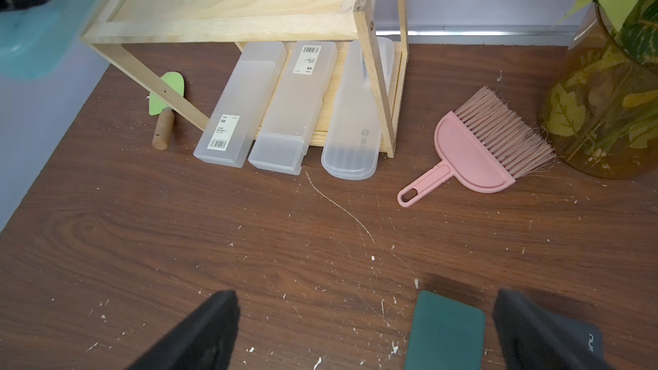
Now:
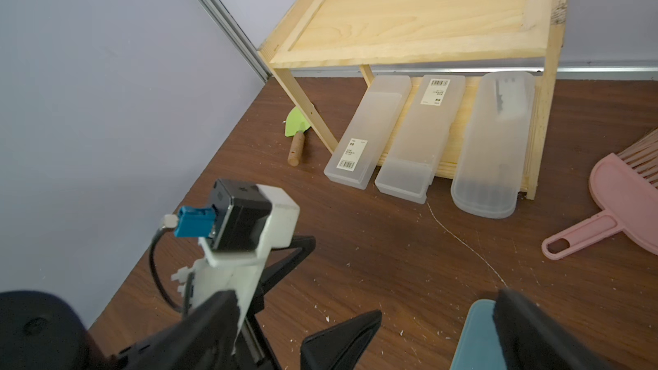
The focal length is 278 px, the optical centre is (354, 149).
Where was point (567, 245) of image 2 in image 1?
[416, 193]
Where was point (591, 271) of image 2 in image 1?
[431, 212]
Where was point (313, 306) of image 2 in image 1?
[198, 292]
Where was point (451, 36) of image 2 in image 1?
[281, 13]
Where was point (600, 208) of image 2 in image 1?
[440, 158]
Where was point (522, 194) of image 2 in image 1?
[384, 154]
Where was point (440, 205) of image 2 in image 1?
[317, 173]
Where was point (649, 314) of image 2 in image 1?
[466, 237]
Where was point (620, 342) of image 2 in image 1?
[447, 263]
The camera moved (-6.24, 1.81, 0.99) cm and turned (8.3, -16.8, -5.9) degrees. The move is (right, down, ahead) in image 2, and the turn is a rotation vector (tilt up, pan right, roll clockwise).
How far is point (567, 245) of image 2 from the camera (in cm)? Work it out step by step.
In image 1: (416, 193)
Lens distortion: small
Corrected for the turn = (416, 193) rotated by (-8.3, 16.8, 5.9) degrees = (507, 256)
Disparity in x = 507 - 567 = -60 px
Pixels from centre = 507 - 354 = 153 px
Depth = (focal length × move right - pixels from centre × move ahead) / disparity = (278 × (-6.24) - 153 × 0.99) / (-60) = (-1734.72 - 151.47) / (-60) = -1886.19 / (-60) = 31.4 cm
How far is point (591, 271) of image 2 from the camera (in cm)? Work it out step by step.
In image 1: (431, 212)
Lens distortion: small, but non-square pixels can throw off triangulation
Depth ≈ 29.0 cm
